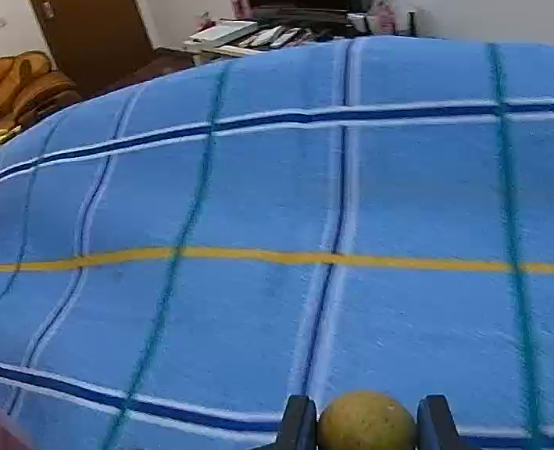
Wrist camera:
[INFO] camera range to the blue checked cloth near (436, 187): 0.209 m
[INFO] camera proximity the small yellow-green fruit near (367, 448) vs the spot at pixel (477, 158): The small yellow-green fruit near (367, 448)
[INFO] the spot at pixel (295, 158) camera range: 0.242 m
